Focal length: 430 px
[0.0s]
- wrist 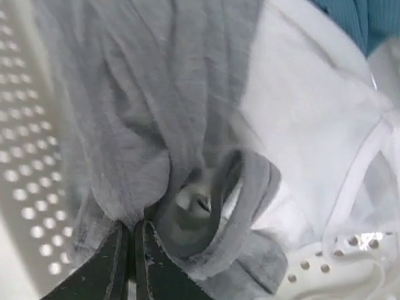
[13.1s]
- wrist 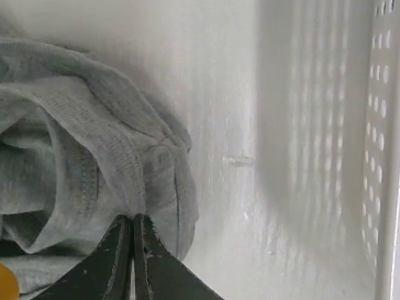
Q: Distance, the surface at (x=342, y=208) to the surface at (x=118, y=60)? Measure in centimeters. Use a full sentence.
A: The direct distance between the surface at (x=342, y=208) and the surface at (x=118, y=60) works out to 12.1 centimeters.
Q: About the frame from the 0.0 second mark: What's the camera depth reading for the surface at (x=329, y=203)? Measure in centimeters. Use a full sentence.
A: Measured from the camera, the surface at (x=329, y=203) is 23.9 centimeters away.
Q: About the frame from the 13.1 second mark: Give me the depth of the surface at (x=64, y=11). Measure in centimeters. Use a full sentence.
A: The estimated depth of the surface at (x=64, y=11) from the camera is 18.8 centimeters.
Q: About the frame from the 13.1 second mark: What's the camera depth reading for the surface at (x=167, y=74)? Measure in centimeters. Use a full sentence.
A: Relative to the camera, the surface at (x=167, y=74) sits at a depth of 19.2 centimeters.
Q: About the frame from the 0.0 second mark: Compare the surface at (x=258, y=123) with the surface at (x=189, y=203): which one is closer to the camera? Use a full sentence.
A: Measured from the camera, the closer of the surface at (x=258, y=123) and the surface at (x=189, y=203) is the surface at (x=189, y=203).
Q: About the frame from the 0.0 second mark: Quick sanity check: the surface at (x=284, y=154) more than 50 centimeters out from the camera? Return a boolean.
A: False
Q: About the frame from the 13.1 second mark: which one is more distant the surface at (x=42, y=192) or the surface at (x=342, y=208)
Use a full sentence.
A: Between the surface at (x=42, y=192) and the surface at (x=342, y=208), the object deeper in the scene is the surface at (x=342, y=208).
